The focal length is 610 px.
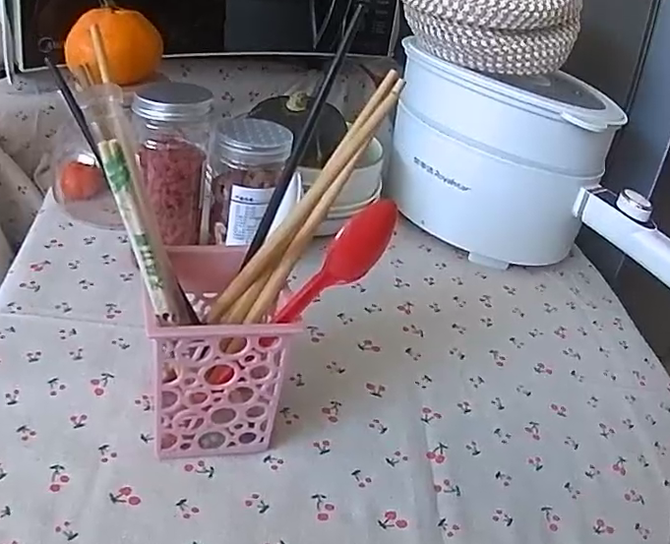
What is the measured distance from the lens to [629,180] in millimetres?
678

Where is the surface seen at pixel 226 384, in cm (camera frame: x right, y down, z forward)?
(-5.5, 5.7, 30.2)

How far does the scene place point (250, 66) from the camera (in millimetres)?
698

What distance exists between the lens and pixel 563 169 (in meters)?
0.52

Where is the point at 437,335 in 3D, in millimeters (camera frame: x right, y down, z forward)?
(82, 48, 476)

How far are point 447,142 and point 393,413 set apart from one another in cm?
26.5

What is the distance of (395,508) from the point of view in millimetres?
327

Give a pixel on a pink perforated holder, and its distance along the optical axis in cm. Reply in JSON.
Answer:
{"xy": [223, 392], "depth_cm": 30.6}

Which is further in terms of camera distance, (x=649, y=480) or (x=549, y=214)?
(x=549, y=214)

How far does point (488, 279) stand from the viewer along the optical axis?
0.57 m

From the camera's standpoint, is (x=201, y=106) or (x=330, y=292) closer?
(x=201, y=106)

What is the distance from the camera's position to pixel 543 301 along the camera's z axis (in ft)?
1.83

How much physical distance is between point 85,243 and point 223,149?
158 millimetres

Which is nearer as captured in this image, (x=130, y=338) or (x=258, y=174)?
(x=130, y=338)

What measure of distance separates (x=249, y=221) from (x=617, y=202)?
339 mm

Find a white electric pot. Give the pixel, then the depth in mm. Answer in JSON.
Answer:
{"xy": [502, 174], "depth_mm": 527}

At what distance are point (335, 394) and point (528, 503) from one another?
14.6 cm

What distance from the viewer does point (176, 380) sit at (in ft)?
0.95

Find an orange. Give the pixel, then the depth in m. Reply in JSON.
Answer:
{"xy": [113, 46], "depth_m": 0.447}

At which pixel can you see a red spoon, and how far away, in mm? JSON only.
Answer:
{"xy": [341, 258], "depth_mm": 270}

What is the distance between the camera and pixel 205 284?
34.0 centimetres
